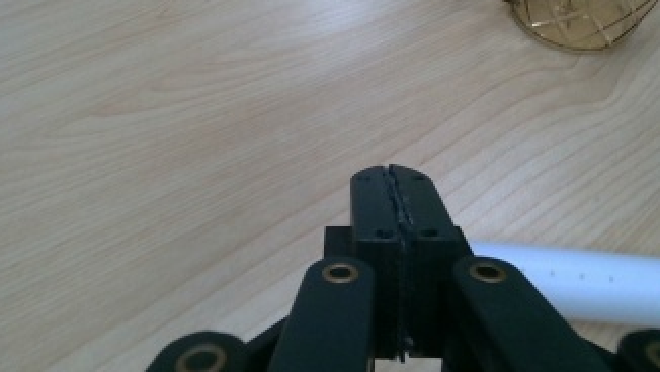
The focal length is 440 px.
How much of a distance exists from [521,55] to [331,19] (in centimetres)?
10.8

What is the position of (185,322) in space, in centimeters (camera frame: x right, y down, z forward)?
(-5.4, 5.1, 16.5)

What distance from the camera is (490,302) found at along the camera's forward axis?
0.065m

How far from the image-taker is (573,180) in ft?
0.637

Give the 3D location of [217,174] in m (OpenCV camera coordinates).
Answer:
(-0.050, -0.005, 0.198)

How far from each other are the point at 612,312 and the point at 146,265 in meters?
0.172

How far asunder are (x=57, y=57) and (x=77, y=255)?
0.123 metres

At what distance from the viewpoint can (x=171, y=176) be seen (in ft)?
0.649

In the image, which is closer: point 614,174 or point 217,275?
point 217,275

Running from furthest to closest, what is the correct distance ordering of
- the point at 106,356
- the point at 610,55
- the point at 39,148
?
the point at 610,55 > the point at 39,148 > the point at 106,356

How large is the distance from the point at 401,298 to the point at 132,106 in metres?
0.189

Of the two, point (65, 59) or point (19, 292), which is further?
point (65, 59)

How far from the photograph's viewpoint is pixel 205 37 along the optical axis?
0.801 feet

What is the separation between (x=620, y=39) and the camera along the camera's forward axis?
0.229m

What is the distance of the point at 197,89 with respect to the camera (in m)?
0.224

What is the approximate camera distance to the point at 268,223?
0.186 metres

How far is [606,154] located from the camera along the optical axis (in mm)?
201

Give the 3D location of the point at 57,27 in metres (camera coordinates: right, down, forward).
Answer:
(-0.155, -0.091, 0.251)

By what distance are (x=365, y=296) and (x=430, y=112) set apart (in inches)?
6.43

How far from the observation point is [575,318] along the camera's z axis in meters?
0.154

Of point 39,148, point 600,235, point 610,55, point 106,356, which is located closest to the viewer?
point 106,356

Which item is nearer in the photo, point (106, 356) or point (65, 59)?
point (106, 356)

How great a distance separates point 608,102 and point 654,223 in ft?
0.223
